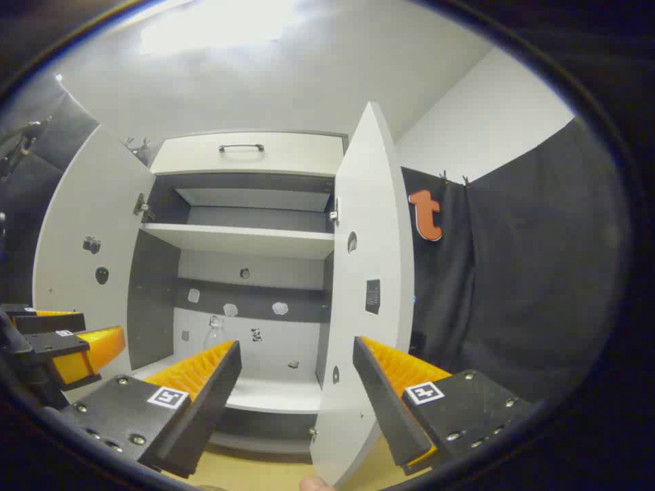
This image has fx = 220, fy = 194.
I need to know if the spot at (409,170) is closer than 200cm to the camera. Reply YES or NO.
YES
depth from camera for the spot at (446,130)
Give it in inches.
52.6in
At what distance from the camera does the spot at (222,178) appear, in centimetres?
47.8cm
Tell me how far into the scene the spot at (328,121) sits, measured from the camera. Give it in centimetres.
184.4cm
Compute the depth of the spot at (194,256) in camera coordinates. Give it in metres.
0.631m
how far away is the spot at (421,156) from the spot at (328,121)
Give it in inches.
38.1in
